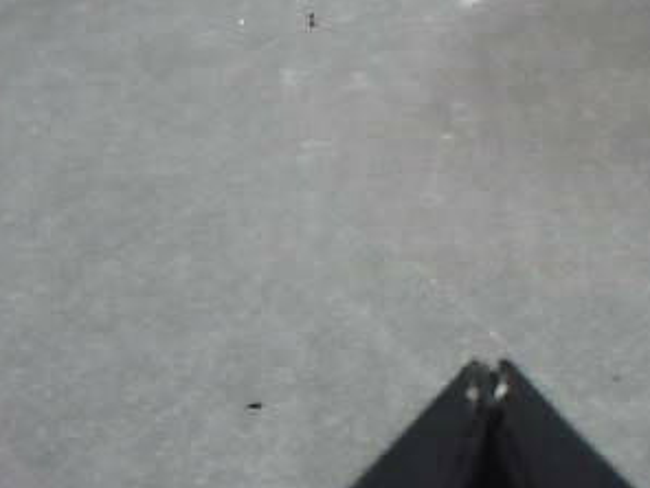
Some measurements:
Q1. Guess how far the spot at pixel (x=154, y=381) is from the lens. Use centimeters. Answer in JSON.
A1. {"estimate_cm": 29.5}

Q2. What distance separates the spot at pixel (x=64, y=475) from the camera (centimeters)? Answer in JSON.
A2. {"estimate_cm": 27.2}

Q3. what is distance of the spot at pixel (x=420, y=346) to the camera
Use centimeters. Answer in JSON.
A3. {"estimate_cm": 29.1}

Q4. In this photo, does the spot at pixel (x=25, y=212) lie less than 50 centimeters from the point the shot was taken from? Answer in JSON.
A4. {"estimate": true}

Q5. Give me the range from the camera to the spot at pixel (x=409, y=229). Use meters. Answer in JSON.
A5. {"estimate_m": 0.336}

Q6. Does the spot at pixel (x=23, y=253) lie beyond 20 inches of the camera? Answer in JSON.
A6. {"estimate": false}

